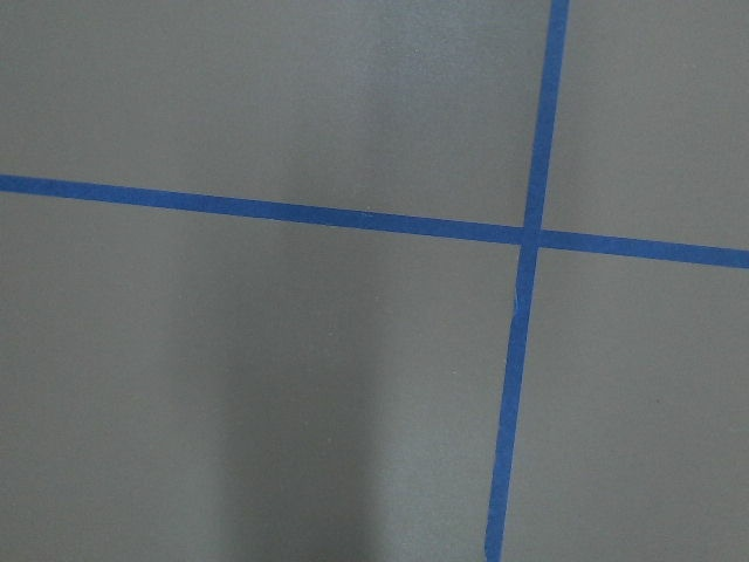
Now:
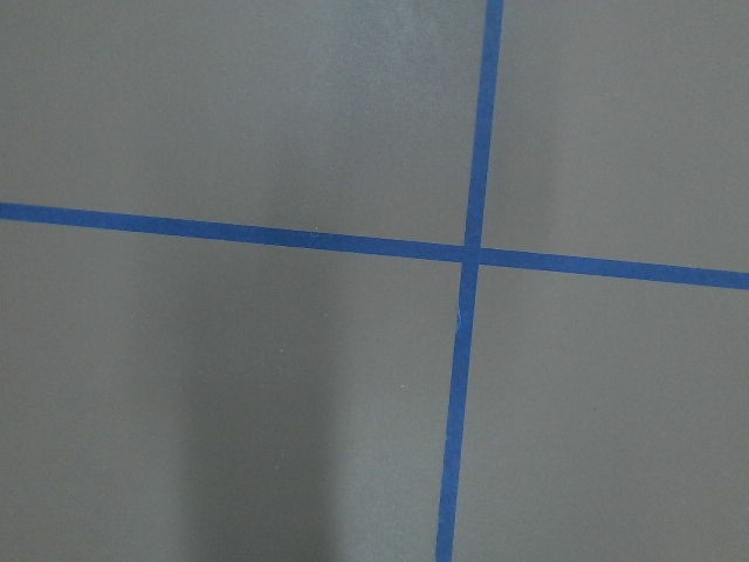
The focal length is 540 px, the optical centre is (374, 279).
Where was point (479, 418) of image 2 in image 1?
[534, 408]
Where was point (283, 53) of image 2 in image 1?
[337, 23]
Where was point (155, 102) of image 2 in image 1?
[204, 75]
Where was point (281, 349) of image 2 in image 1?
[330, 332]
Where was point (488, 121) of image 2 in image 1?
[553, 95]
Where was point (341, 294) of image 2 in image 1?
[392, 276]
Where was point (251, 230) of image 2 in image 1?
[301, 208]
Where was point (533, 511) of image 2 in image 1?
[588, 505]
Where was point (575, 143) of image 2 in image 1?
[646, 119]
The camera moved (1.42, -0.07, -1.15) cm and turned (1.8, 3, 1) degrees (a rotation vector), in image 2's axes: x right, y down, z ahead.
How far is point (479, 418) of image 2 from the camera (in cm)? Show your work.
Match in image 1: (534, 408)
Lens distortion: small
Without the rotation = (534, 408) rotated by (-1.8, -3, -1) degrees = (507, 422)
Shift in x = 507 − 479 = 28 px
Pixels from centre = 507 − 374 = 133 px
Depth = (focal length × move right − pixels from centre × move ahead) / shift = (540 × 1.42 − 133 × (-1.15)) / 28 = (766.8 − (-152.95)) / 28 = 919.75 / 28 = 32.8 cm
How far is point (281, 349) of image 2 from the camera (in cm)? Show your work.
Match in image 1: (330, 332)
Lens distortion: small
Without the rotation = (330, 332) rotated by (-1.8, -3, -1) degrees = (302, 351)
Shift in x = 302 − 281 = 21 px
Pixels from centre = 302 − 374 = -72 px
Depth = (focal length × move right − pixels from centre × move ahead) / shift = (540 × 1.42 − (-72) × (-1.15)) / 21 = (766.8 − 82.8) / 21 = 684 / 21 = 32.6 cm
